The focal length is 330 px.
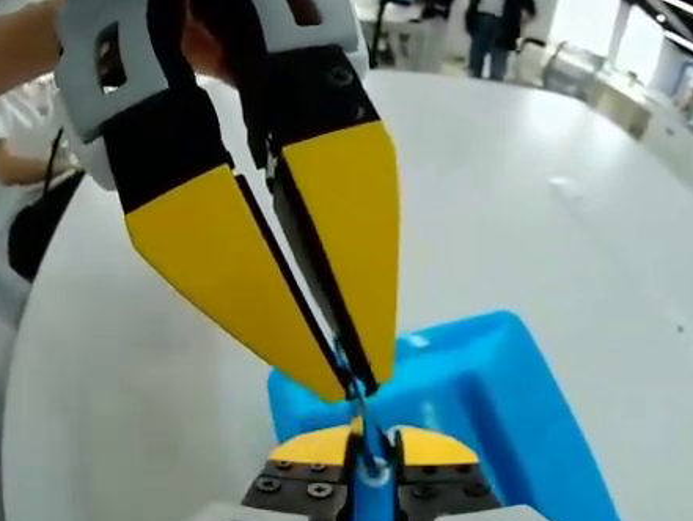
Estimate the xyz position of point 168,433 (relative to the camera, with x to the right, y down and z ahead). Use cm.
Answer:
(-10.4, 9.8, 15.3)

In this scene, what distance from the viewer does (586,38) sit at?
2673 millimetres

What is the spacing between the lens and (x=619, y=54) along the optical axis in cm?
260.8

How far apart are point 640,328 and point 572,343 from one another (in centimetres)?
9.6

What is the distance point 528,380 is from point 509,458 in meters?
0.050

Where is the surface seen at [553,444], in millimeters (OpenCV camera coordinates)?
(96, 88, 117)

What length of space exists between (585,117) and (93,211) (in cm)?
98.1

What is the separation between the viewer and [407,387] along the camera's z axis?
0.177 m

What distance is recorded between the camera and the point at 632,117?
1609mm

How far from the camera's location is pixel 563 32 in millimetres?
2687

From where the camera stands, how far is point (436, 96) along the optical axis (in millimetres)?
531

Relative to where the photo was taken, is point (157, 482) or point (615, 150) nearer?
point (157, 482)

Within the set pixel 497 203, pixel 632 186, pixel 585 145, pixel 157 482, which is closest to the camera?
pixel 157 482

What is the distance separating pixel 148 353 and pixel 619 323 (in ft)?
1.208

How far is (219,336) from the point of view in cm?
20.0

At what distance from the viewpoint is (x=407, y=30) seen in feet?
5.695

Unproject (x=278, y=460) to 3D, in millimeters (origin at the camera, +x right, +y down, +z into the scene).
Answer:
(-20, 56, 80)

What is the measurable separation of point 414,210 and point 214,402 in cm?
22.7

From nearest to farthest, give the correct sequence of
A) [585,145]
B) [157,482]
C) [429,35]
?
[157,482] < [585,145] < [429,35]

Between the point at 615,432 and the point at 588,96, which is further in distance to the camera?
the point at 588,96

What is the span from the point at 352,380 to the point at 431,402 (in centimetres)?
12.5

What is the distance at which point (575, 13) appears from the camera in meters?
2.482

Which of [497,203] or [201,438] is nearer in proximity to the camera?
[201,438]
